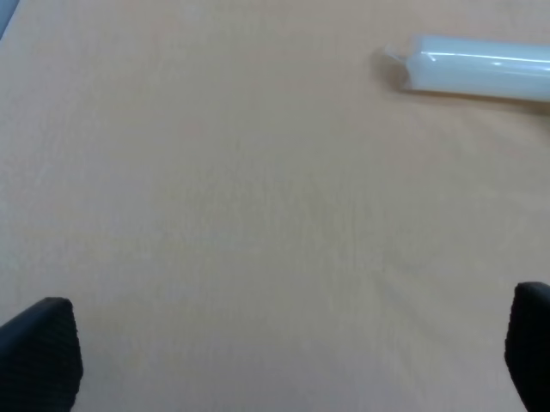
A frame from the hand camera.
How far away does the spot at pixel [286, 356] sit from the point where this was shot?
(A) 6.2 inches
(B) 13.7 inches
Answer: B
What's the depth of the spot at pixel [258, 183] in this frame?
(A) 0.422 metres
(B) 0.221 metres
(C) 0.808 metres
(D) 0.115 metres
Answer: A
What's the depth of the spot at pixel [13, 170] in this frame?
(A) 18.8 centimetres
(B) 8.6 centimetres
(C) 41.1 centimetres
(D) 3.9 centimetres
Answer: C
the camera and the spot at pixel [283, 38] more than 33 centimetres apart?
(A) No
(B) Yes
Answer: B
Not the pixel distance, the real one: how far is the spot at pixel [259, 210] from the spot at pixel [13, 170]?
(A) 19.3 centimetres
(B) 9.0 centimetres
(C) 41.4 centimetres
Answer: A
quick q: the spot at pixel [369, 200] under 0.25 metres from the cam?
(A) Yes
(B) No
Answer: B
